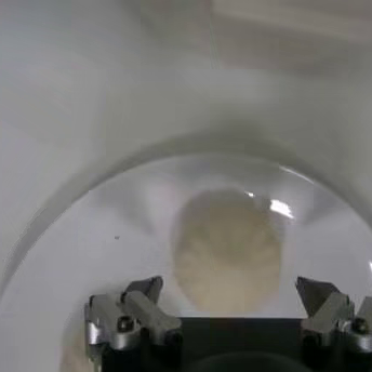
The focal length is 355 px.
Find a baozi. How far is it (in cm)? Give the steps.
Pixel: (228, 252)
Edges: (174, 254), (280, 254)
Size in pixels = 280 - 174 = 106 px
True size ≈ 8.3 cm
Depth = focal length * true size / size in pixels = 355 * 8.3 / 106 = 27.8 cm
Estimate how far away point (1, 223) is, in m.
0.26
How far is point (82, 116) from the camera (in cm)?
27.2
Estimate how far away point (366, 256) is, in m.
0.29
